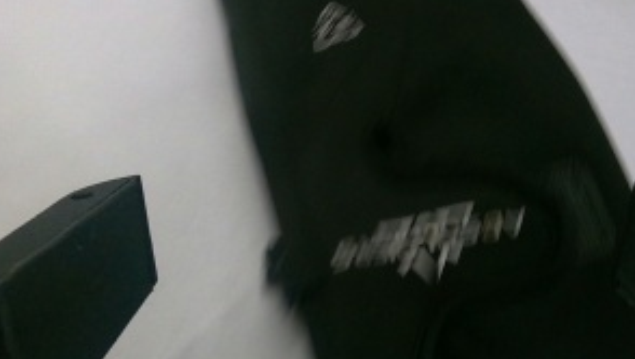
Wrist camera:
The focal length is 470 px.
<question>In this picture, how far from the camera is the spot at pixel (545,14)?</question>
<answer>19.8cm</answer>
<question>Which is further off, the spot at pixel (262,329) or the spot at pixel (489,245)?</question>
<answer>The spot at pixel (262,329)</answer>
<question>camera distance: the spot at pixel (230,277) less than the spot at pixel (14,35)? Answer yes or no.</question>
<answer>Yes</answer>
<question>At what distance from the camera does the spot at pixel (78,83) appear?</question>
<answer>17.5cm</answer>
